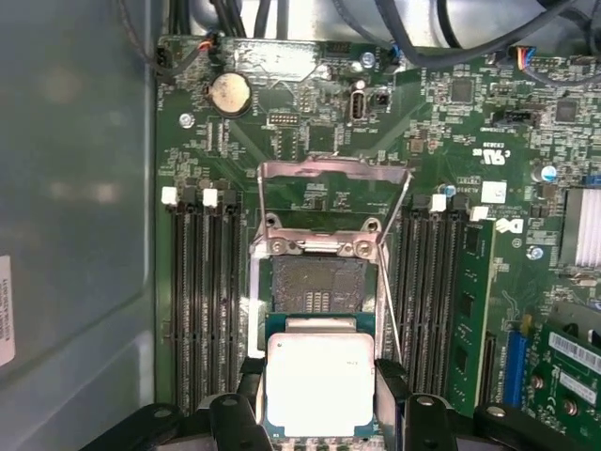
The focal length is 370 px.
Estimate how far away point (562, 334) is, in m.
0.18
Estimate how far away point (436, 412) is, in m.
0.10
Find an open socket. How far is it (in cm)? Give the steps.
Pixel: (319, 282)
Endpoints: (270, 284), (376, 284)
Size in the image = 376 - 270 = 106 px
True size ≈ 5.9 cm
Distance from the camera = focal length × true size / size in the image = 370 × 5.9 / 106 = 20.6 cm
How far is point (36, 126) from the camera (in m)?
0.11
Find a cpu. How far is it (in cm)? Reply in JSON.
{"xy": [317, 372], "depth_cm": 14.1}
